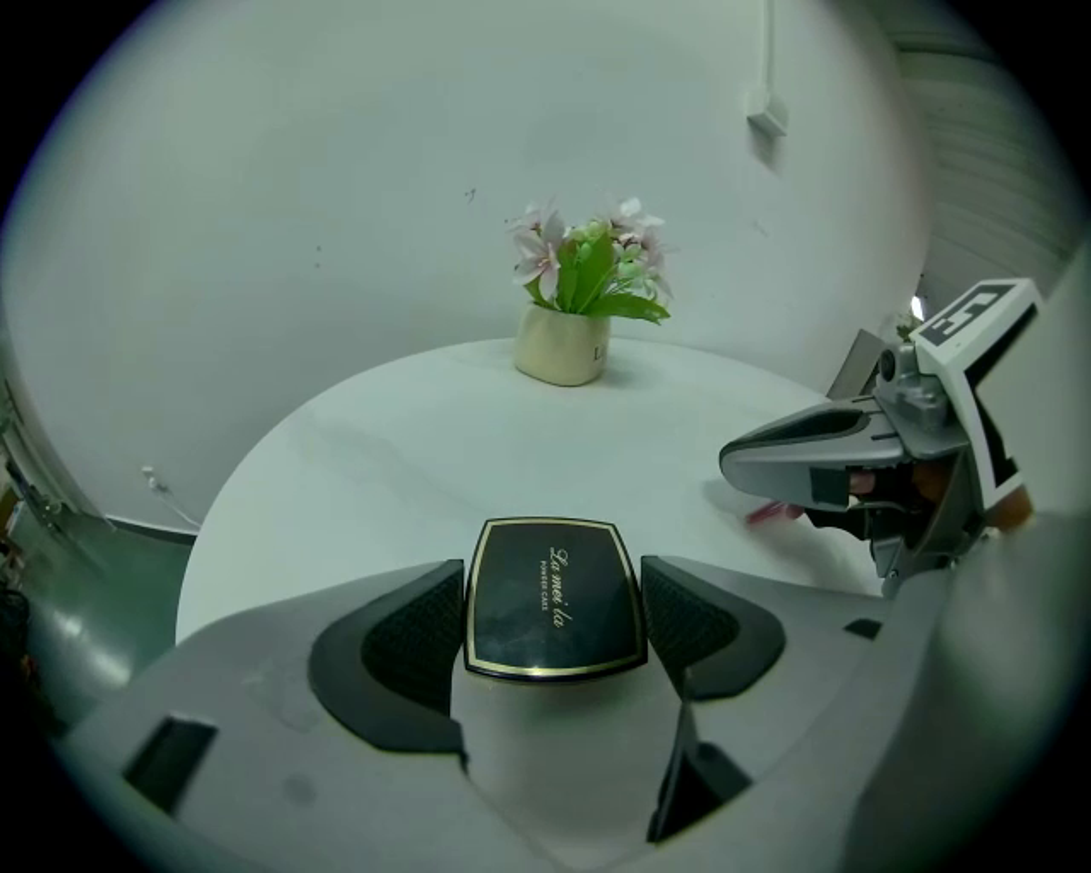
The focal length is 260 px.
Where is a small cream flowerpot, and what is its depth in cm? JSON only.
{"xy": [558, 346], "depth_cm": 25.7}
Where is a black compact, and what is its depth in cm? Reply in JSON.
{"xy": [554, 611], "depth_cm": 8.7}
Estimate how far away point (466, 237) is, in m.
0.321
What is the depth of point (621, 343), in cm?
45.4
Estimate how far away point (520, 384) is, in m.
0.274
